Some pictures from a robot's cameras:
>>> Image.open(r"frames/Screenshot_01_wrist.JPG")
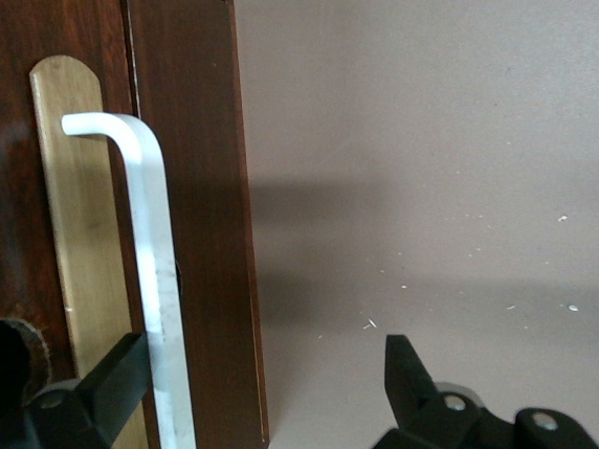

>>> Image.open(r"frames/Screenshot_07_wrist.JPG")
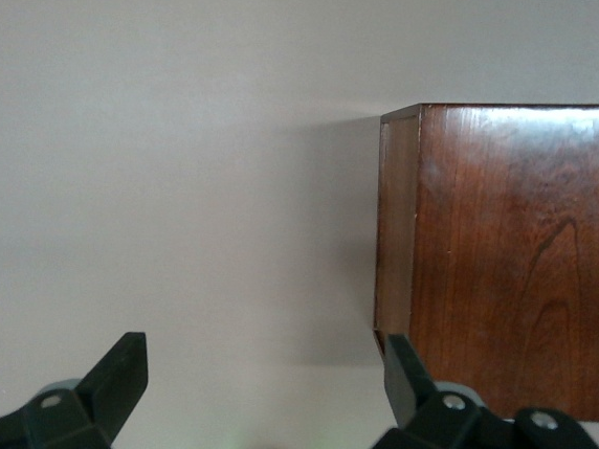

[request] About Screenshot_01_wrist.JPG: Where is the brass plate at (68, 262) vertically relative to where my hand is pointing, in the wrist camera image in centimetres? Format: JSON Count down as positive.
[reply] {"down_cm": -4.3}
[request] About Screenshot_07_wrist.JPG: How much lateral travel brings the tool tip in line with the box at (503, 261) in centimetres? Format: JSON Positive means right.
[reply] {"right_cm": 23.0}
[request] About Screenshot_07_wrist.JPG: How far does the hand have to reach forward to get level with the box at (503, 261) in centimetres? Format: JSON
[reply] {"answer_cm": 25.5}
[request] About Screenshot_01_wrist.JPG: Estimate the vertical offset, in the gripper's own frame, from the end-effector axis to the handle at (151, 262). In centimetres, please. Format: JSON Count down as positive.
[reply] {"down_cm": -4.4}
